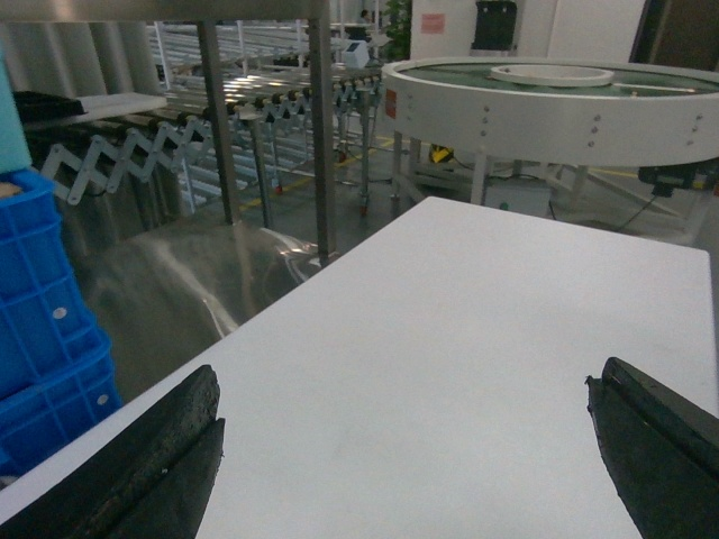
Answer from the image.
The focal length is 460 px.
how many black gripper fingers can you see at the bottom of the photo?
two

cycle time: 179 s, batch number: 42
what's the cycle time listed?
the cycle time is 179 s.

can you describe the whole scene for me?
it looks like an industrial workspace, with an empty white tabletop up front between two black gripper fingers. blue plastic crates are stacked on the left, next to some shiny metal surfaces and a roller conveyor. a big round white structure with a green top stands in the background.

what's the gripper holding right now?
nothing, it's empty

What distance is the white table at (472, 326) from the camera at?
21.7in

